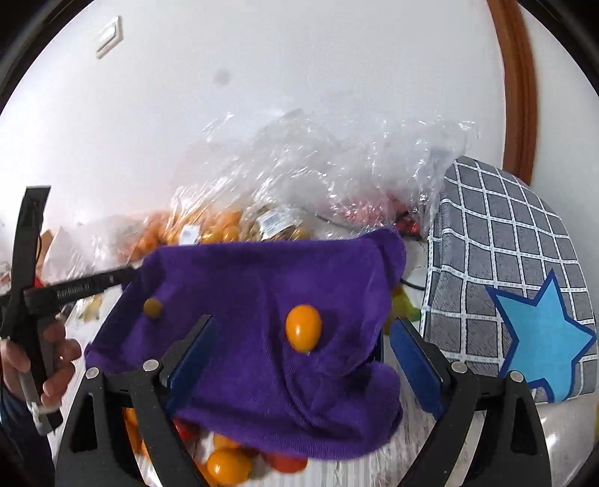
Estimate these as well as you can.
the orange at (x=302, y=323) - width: 1.2 inches.
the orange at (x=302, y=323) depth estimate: 7.5 inches.
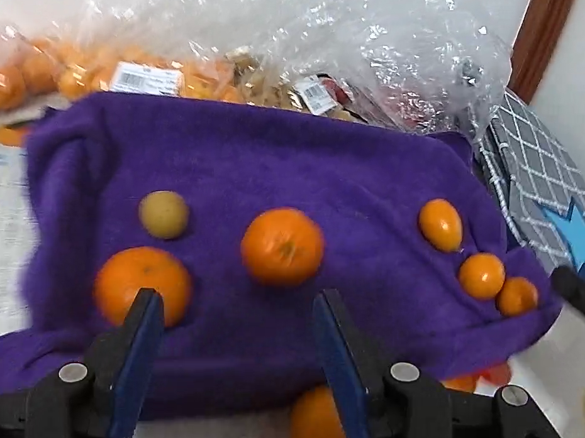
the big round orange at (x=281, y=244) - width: 1.8 inches.
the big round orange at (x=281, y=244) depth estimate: 7.9 inches.
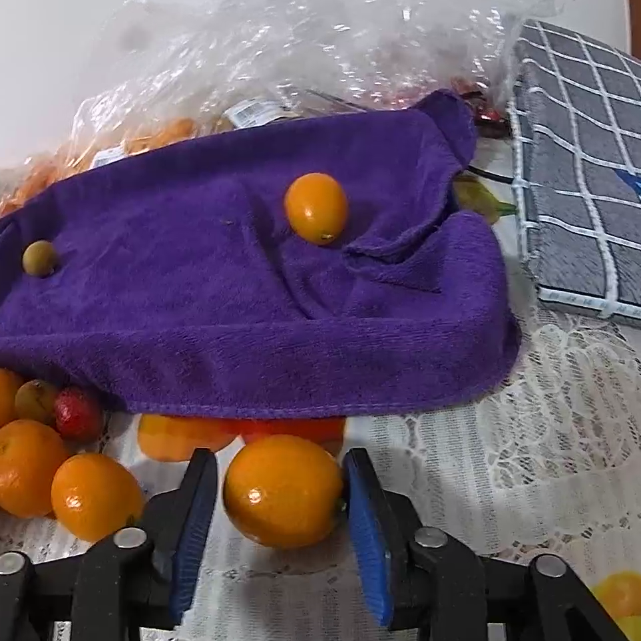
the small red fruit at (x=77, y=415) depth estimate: 5.9 inches.
